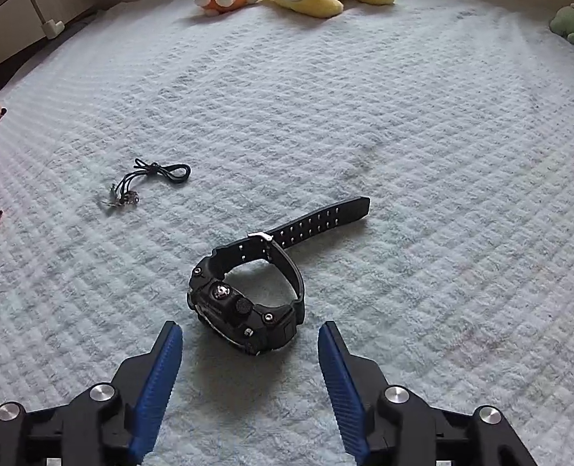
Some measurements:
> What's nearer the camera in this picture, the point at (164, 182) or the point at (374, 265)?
point at (374, 265)
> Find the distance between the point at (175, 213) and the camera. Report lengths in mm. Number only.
252
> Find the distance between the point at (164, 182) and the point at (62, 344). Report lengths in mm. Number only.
163
